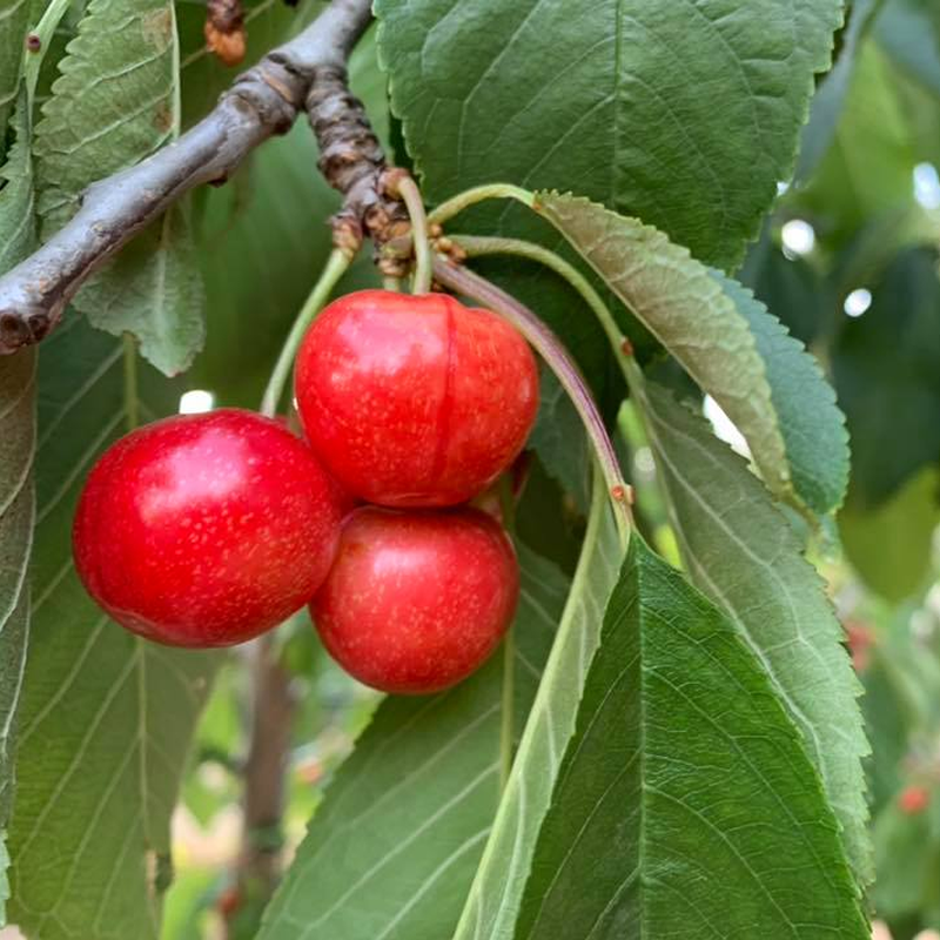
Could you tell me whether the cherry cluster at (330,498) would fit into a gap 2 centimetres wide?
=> No.
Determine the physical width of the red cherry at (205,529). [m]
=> 0.023 metres.
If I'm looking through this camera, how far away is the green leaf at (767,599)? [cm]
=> 18.6 centimetres.
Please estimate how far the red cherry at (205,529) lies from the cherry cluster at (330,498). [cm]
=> 1.3 centimetres.
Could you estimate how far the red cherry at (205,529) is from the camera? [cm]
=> 17.2 centimetres.
